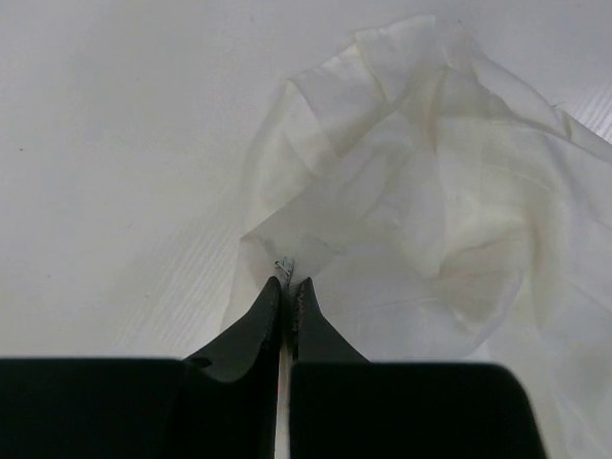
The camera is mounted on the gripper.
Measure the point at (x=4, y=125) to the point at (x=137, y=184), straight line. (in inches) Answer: 4.8 inches
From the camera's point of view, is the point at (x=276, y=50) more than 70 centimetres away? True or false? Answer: false
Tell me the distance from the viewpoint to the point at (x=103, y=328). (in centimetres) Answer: 32.4 centimetres
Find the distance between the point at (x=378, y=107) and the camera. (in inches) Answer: 12.6 inches
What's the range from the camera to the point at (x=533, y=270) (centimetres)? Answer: 31.0 centimetres
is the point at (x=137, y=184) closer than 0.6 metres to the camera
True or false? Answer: true
